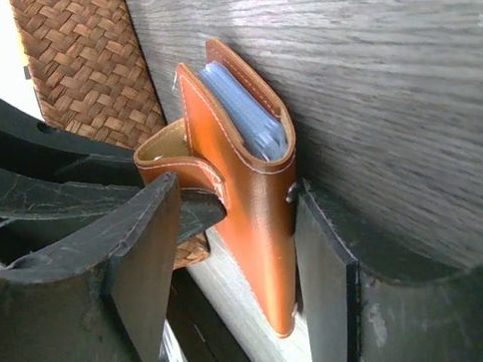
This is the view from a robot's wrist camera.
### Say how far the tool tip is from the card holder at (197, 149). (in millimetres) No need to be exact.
38 mm

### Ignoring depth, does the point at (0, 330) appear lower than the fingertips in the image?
yes

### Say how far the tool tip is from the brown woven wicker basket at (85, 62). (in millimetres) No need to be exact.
201 mm

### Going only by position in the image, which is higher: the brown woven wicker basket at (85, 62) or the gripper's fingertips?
the brown woven wicker basket at (85, 62)

